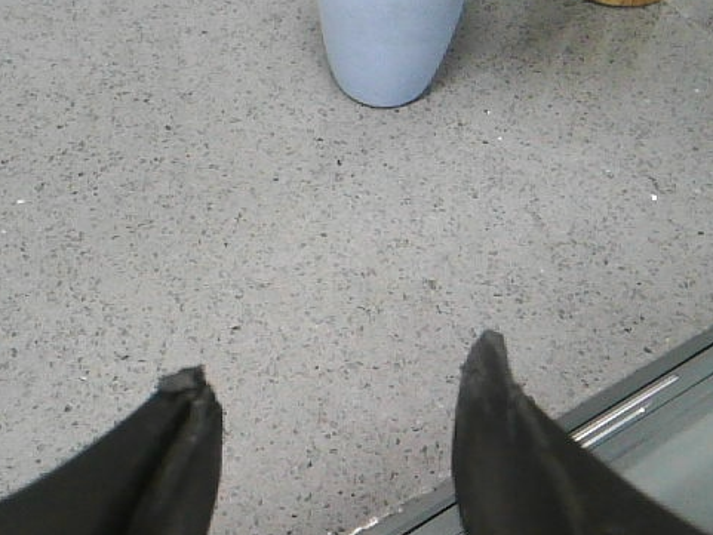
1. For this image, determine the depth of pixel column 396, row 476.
about 28.6 cm
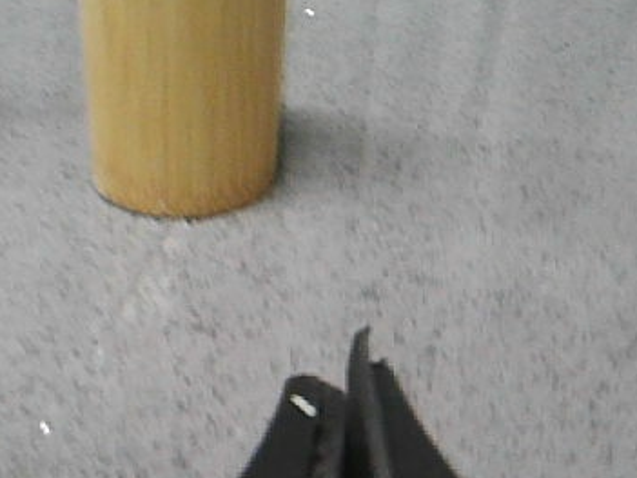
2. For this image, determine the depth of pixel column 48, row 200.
about 37.2 cm
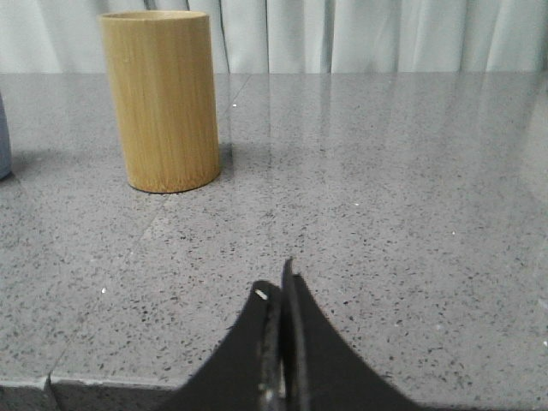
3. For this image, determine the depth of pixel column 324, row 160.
about 39.6 cm
